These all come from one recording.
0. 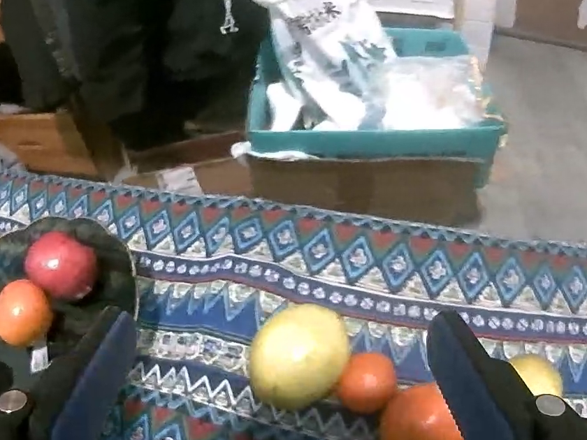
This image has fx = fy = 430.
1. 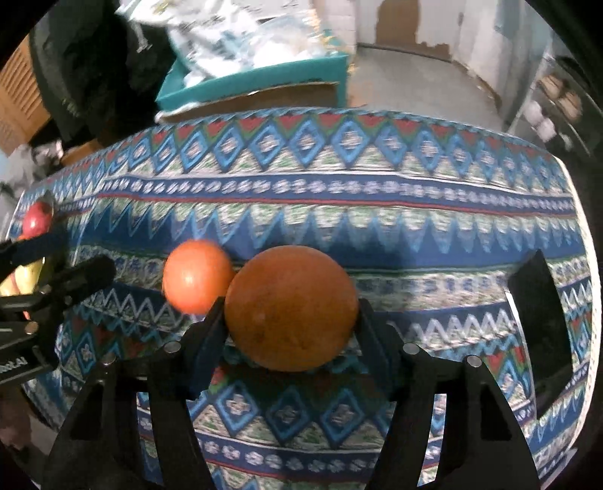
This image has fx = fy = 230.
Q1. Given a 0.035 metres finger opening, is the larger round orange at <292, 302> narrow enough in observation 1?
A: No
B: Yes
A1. A

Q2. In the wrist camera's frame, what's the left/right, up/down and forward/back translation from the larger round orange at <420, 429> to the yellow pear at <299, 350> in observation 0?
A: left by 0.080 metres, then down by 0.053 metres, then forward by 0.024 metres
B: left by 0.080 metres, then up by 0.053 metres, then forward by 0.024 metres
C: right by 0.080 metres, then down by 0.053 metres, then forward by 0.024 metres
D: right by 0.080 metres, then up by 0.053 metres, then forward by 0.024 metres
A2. B

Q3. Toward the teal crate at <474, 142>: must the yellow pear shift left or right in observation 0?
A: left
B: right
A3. B

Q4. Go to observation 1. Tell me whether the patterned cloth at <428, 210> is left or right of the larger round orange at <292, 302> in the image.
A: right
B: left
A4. A

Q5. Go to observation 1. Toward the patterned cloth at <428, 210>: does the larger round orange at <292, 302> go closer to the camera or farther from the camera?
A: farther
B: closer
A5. A

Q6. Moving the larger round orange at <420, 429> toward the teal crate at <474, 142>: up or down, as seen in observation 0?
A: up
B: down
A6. A

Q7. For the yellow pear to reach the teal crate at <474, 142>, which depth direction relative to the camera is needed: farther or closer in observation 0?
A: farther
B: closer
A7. A

